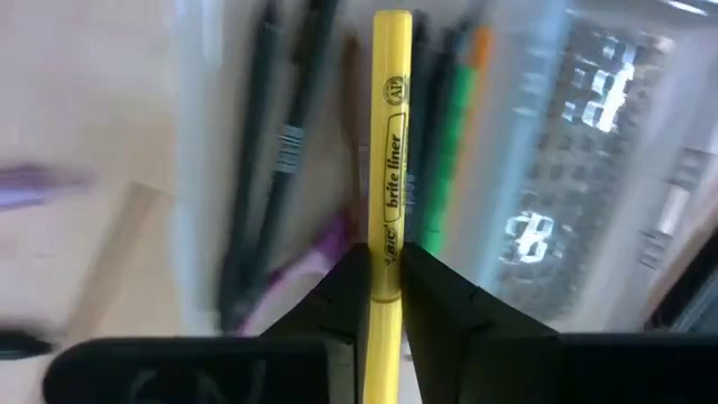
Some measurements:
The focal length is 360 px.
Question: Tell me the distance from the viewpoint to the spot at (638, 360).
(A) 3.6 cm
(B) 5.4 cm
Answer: A

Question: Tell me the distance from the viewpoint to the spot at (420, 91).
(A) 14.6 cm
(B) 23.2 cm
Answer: A

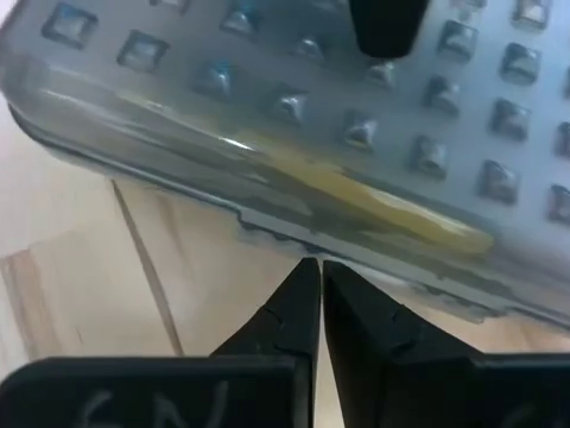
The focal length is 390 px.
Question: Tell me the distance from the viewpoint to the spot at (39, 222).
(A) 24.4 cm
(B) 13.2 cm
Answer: B

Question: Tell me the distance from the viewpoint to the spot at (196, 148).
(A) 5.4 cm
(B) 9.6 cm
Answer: B

